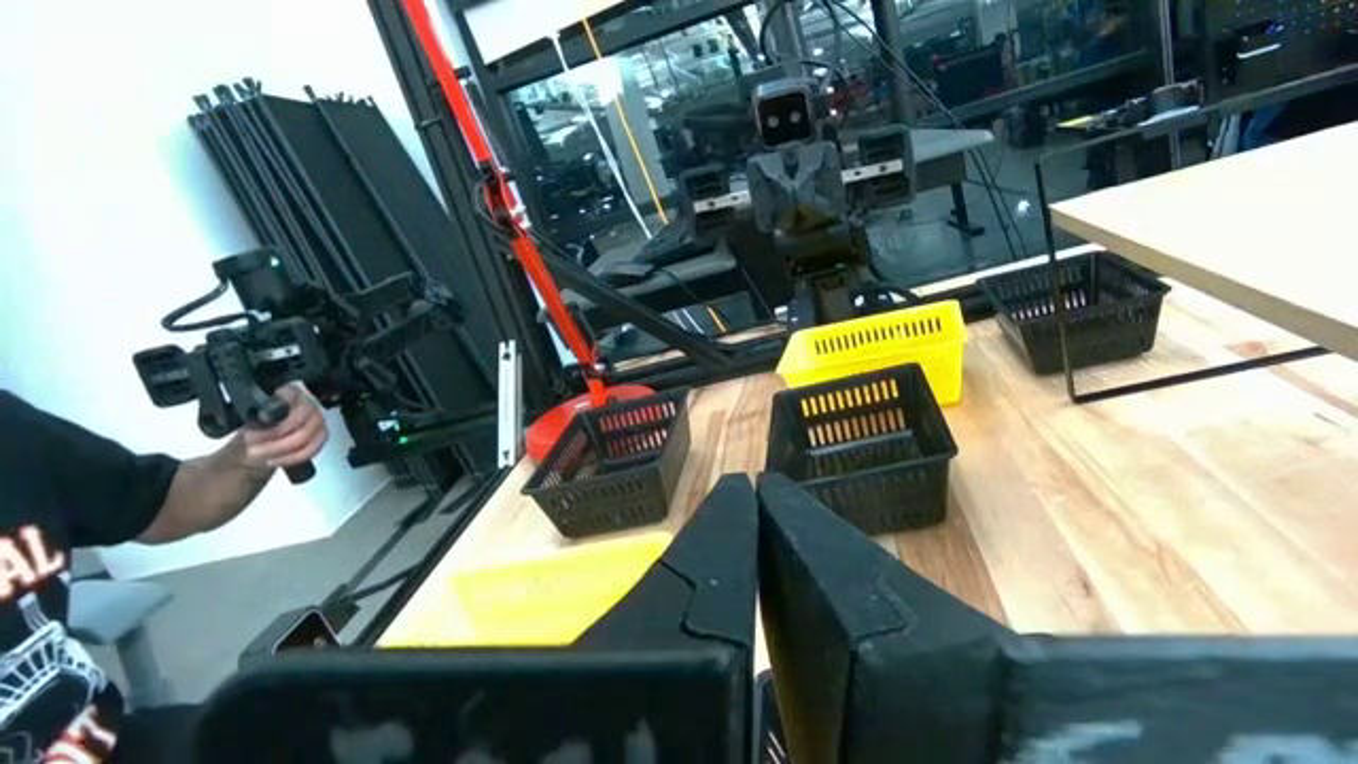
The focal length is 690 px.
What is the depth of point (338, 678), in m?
0.04
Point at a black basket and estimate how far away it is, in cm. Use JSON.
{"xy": [860, 438], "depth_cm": 51.9}
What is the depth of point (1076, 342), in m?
0.55
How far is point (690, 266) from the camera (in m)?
1.22
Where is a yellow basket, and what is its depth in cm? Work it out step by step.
Location: (864, 346)
Opposite edges: (787, 344), (963, 354)
Size in pixels = √((963 - 787)² + (354 - 344)²) = 176 px
True size ≈ 13.6 cm
Distance = focal length · true size / size in pixels = 690 · 13.6 / 176 = 53.3 cm
